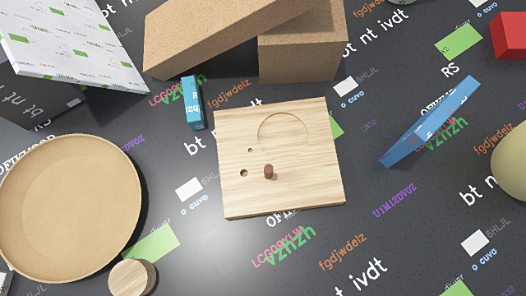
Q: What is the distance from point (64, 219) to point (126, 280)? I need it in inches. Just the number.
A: 3.9
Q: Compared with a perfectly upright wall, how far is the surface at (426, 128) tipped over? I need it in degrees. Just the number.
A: 90
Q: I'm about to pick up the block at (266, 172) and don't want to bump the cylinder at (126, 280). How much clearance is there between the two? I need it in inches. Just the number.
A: 3.3
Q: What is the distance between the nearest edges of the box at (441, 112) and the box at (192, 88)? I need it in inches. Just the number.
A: 7.4
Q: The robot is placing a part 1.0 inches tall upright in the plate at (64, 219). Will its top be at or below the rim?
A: No
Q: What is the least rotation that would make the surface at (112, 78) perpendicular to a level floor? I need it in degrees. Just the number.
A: 30
